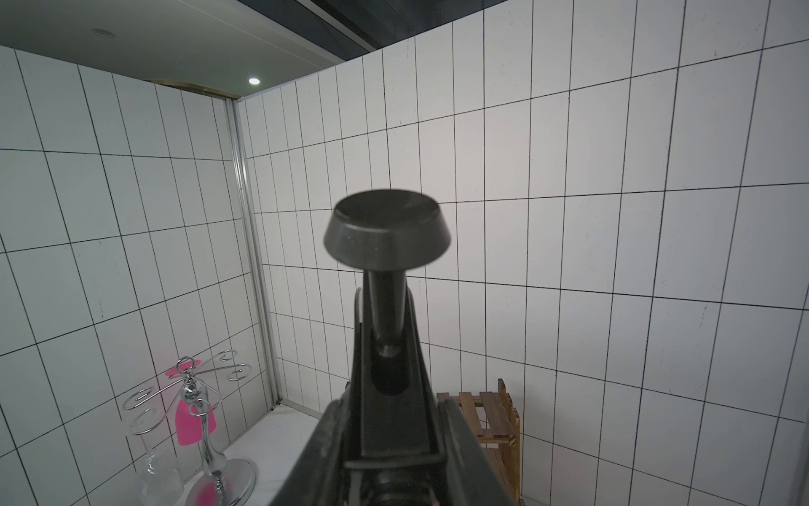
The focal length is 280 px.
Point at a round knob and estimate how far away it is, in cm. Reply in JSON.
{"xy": [386, 230], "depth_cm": 6.9}
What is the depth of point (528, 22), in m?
0.475
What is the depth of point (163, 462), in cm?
56.7
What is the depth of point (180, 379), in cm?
77.1
